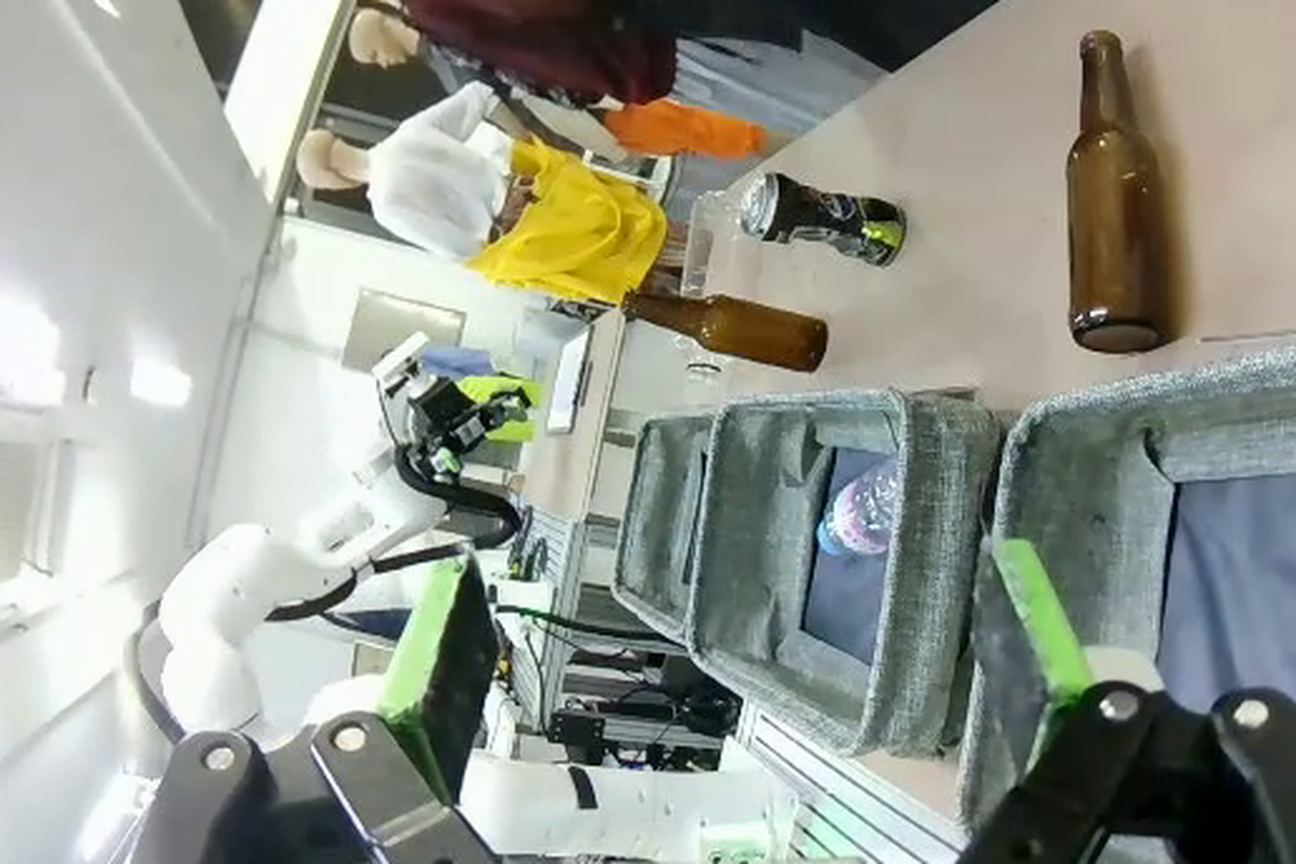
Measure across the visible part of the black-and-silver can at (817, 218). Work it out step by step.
Physical size: about 13.7 cm
Opposite edges: (745, 200), (903, 240)
Apparent size = sqrt((903 - 745)^2 + (240 - 200)^2) = 163 px
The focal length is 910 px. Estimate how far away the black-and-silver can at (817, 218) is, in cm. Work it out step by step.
Depth = focal length * physical size / apparent size = 910 * 13.7 / 163 = 76.5 cm
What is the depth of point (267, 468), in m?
4.726
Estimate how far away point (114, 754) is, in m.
3.140
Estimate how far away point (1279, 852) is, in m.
0.068
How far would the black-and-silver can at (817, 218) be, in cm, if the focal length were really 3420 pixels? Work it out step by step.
Depth = focal length * physical size / apparent size = 3420 * 13.7 / 163 = 287.4 cm
